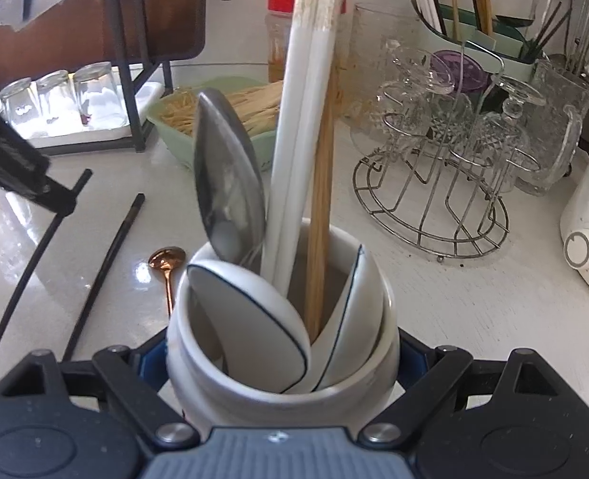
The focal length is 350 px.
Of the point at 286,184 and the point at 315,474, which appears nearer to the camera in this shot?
the point at 315,474

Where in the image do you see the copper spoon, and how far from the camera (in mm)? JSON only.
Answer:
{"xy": [168, 262], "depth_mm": 261}

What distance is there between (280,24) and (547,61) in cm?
34.9

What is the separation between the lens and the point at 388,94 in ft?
0.940

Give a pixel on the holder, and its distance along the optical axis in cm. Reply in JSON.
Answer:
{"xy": [282, 408], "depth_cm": 7.6}

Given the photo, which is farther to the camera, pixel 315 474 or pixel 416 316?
pixel 416 316

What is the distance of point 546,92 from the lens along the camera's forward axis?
289 mm

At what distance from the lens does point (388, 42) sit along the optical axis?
12.89 inches

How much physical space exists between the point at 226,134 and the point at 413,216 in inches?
10.62

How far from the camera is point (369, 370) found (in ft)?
0.279

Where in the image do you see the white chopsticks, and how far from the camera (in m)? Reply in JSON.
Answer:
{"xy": [303, 119], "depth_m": 0.084}

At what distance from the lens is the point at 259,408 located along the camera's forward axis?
0.249ft

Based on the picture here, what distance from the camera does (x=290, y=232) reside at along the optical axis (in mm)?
89

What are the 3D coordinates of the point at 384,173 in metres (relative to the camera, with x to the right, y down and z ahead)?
(0.094, -0.069, 0.351)

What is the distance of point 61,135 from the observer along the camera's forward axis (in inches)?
14.12

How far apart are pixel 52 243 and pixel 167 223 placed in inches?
4.51

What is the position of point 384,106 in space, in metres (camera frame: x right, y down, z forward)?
(0.083, -0.122, 0.299)

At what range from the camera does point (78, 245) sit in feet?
0.877

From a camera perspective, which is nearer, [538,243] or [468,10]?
[538,243]

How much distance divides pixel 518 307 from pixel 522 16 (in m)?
0.437
